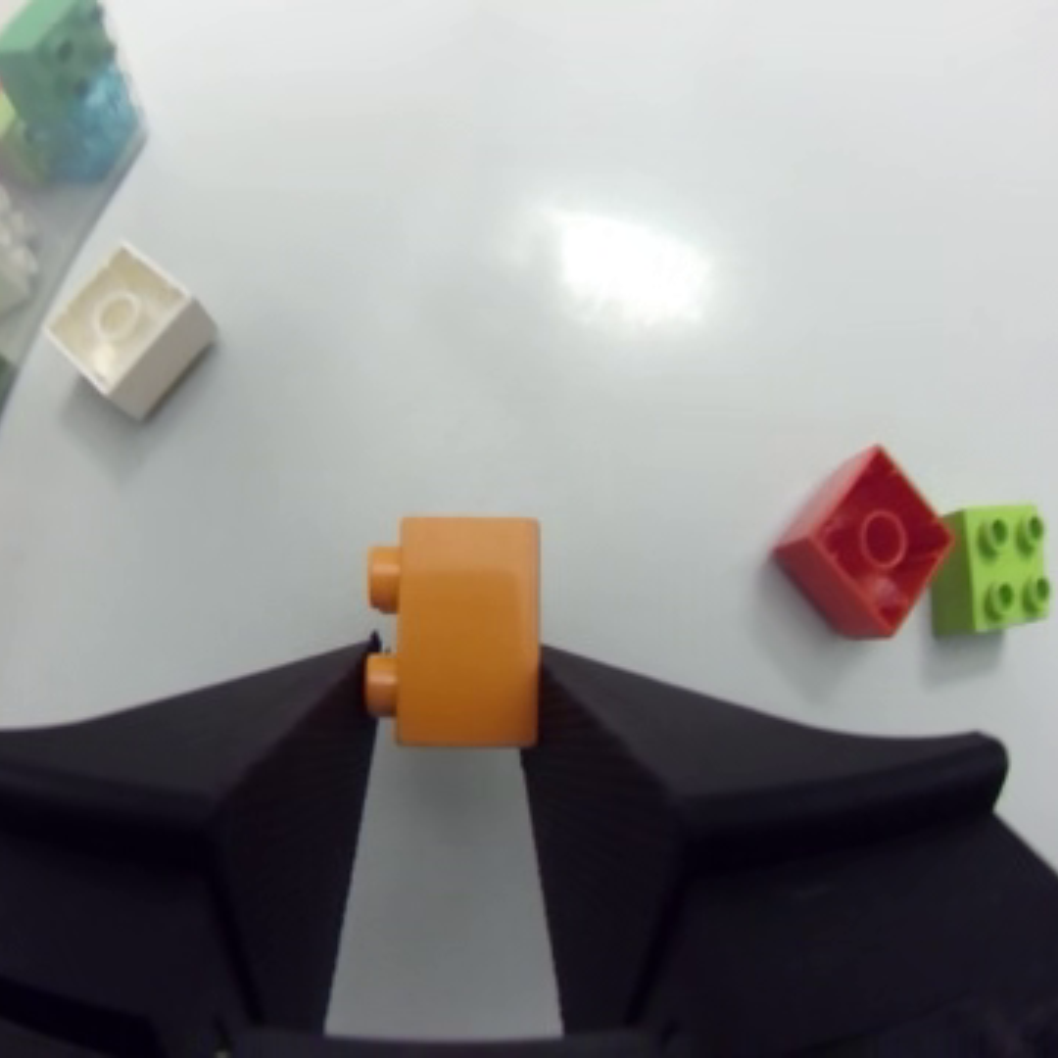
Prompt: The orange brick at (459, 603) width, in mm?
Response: approximately 21 millimetres

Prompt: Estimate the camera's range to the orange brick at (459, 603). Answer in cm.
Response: approximately 9.5 centimetres

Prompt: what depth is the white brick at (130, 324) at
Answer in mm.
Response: approximately 146 millimetres

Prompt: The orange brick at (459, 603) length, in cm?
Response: approximately 3.3 centimetres

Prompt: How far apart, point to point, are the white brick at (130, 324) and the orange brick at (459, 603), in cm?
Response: approximately 10.9 centimetres

